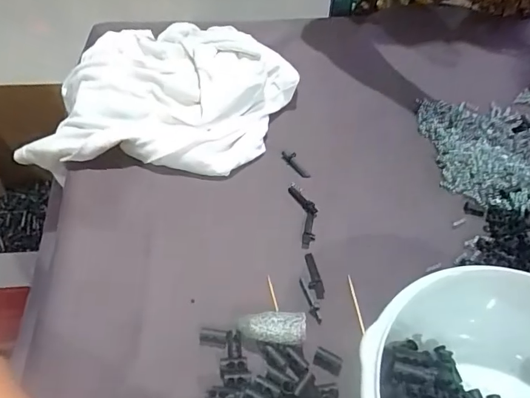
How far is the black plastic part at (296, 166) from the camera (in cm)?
40.7
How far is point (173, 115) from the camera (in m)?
0.406
